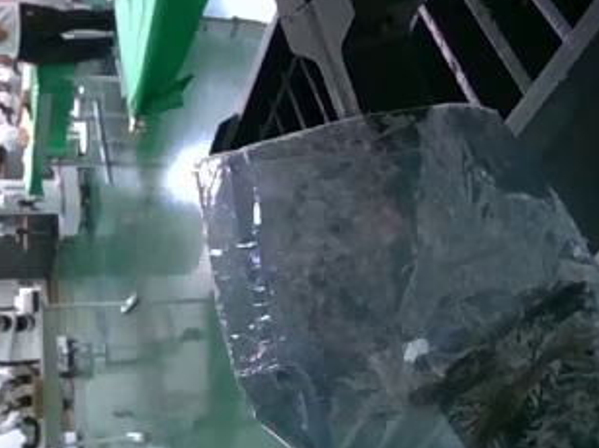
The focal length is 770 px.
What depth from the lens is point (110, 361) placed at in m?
6.359

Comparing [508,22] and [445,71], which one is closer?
[508,22]

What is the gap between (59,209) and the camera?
6.734 metres

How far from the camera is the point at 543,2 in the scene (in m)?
0.432

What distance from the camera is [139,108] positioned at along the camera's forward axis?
80.47 inches

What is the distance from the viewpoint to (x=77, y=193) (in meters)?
6.714

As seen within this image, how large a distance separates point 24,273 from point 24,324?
11.902ft

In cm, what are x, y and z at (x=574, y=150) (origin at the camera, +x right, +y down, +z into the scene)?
(15.1, -4.0, 42.2)

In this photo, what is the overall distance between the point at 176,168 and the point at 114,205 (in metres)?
1.875

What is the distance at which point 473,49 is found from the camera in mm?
508

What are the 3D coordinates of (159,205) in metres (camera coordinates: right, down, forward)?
(-0.910, -0.122, 4.961)

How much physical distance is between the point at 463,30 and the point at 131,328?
5.366 meters

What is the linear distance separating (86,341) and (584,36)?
739.2 centimetres

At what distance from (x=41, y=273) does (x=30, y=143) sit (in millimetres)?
3014

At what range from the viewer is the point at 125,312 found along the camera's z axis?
5836mm

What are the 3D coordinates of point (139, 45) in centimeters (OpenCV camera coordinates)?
(-41.7, -46.6, 197.7)

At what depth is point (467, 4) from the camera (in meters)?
0.490

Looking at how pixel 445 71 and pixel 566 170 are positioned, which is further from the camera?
pixel 445 71

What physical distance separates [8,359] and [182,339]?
1.162m

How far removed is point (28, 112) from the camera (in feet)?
18.841
